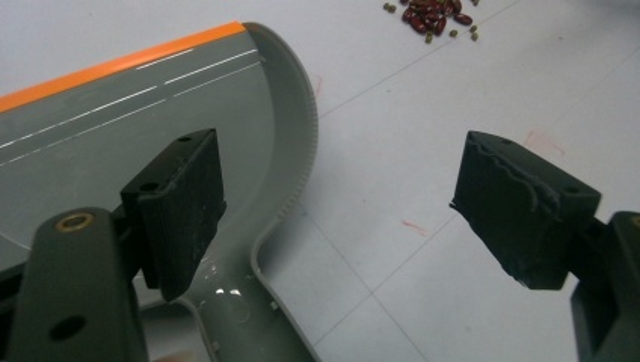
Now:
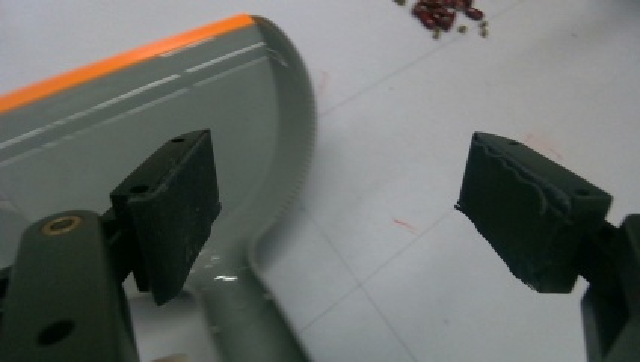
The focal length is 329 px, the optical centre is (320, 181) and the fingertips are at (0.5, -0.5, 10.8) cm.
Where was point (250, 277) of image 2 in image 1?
[254, 287]
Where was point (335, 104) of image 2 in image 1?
[333, 107]
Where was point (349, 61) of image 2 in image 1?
[344, 64]
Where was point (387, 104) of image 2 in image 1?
[385, 106]
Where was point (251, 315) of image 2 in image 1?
[256, 329]
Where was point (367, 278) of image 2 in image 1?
[379, 285]
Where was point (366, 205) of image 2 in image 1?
[371, 208]
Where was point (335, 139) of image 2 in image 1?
[336, 141]
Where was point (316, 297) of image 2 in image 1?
[325, 309]
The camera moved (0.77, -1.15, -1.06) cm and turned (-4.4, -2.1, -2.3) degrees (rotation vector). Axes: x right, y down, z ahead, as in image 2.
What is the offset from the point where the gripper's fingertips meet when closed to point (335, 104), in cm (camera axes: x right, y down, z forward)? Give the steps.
Match in image 1: (333, 107)
Lens distortion: small
With the camera's turn undone = (333, 107) rotated by (4.4, 2.1, 2.3) degrees = (349, 81)
Disparity in y = 81 - 104 = -23 px
Pixels from centre = 81 - 181 = -100 px
Depth = (focal length * move down - pixels from centre * move ahead) / disparity = (329 * (-1.15) - (-100) * (-1.06)) / (-23) = (-378.35 - 106) / (-23) = -484.35 / (-23) = 21.1 cm
Right of the camera = (x - centre x) * depth / focal length = (335 - 320) * 21.1 / 329 = 1.0 cm
Down from the camera = (y - centre y) * depth / focal length = (104 - 181) * 21.1 / 329 = -4.9 cm
From the fingertips = (right, down, depth) - fingertips = (1.0, -4.9, 21.1) - (0.5, -0.5, 10.8) = (0.5, -4.4, 10.3) cm
Would the fingertips close on that exact spot? no
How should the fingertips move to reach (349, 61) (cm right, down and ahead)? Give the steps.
Match in image 1: (344, 64)
Lens distortion: small
With the camera's turn undone = (344, 64) rotated by (4.4, 2.1, 2.3) degrees = (362, 36)
Disparity in y = 36 - 61 = -25 px
Pixels from centre = 36 - 181 = -145 px
Depth = (focal length * move down - pixels from centre * move ahead) / disparity = (329 * (-1.15) - (-145) * (-1.06)) / (-25) = (-378.35 - 153.7) / (-25) = -532.05 / (-25) = 21.3 cm
Right of the camera = (x - centre x) * depth / focal length = (349 - 320) * 21.3 / 329 = 1.9 cm
Down from the camera = (y - centre y) * depth / focal length = (61 - 181) * 21.3 / 329 = -7.8 cm
From the fingertips = (right, down, depth) - fingertips = (1.9, -7.8, 21.3) - (0.5, -0.5, 10.8) = (1.4, -7.3, 10.5) cm
Would the fingertips close on that exact spot? no
